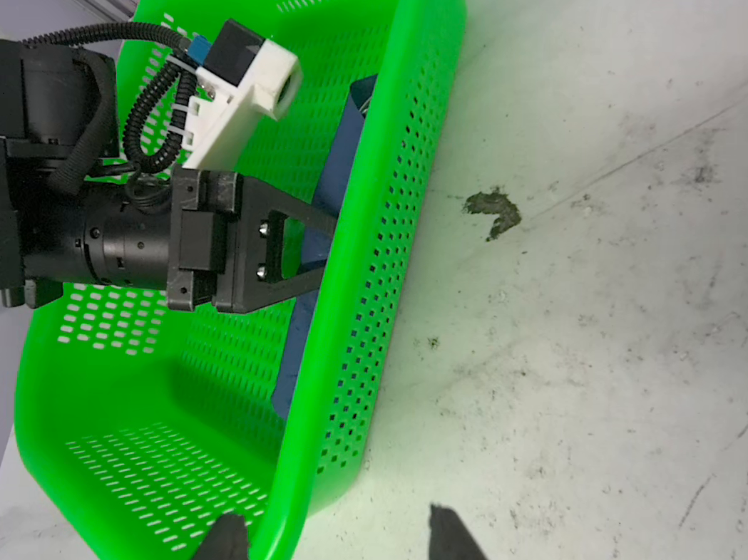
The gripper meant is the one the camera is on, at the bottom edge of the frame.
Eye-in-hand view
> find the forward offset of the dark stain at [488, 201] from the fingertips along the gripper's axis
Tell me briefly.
Still 18.3 centimeters.
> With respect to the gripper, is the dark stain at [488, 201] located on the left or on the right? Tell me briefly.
Right.
